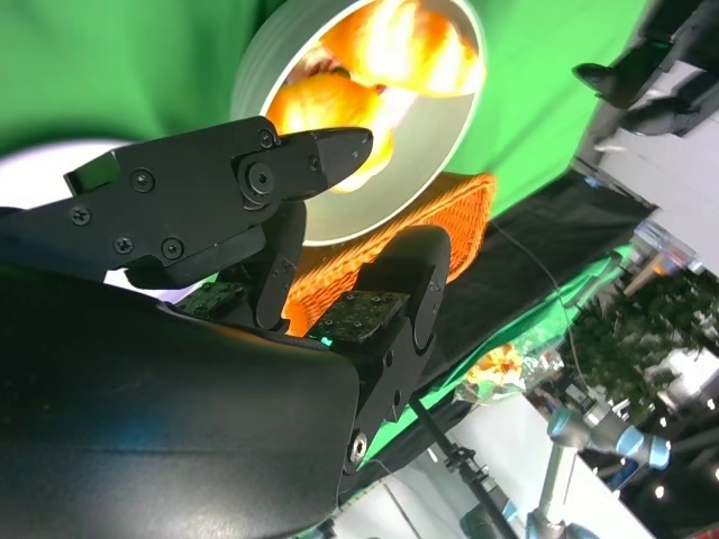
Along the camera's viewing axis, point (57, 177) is 27.8 cm out.
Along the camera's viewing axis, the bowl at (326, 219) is 37.1 cm out.
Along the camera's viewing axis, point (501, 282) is 107.6 cm out.
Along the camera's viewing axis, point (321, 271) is 40.3 cm out.
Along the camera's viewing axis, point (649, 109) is 31.5 cm out.
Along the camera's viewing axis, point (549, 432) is 145.1 cm out.
